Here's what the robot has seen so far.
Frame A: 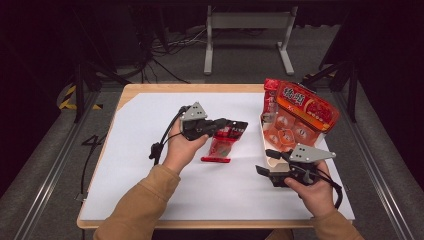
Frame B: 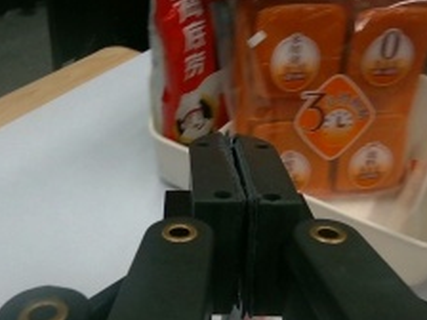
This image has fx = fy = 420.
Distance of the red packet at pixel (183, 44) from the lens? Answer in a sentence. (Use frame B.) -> The camera sees the red packet at pixel (183, 44) at a depth of 269 millimeters.
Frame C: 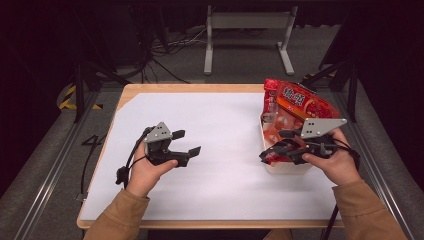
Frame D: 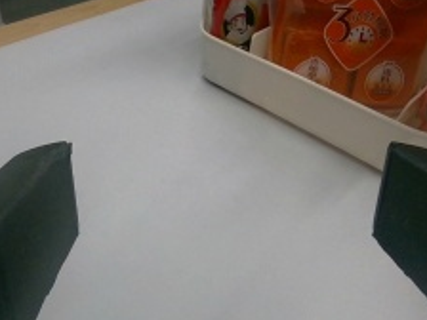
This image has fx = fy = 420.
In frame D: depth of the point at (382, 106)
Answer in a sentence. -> The depth of the point at (382, 106) is 382 millimeters.
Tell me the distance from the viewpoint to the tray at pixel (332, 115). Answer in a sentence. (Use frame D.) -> The camera is separated from the tray at pixel (332, 115) by 331 millimeters.
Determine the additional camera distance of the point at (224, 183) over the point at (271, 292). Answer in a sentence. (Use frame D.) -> Relative to the camera, the point at (224, 183) is deeper than the point at (271, 292) by 64 millimeters.
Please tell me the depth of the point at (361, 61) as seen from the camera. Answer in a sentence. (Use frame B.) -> The camera depth at the point at (361, 61) is 288 millimeters.
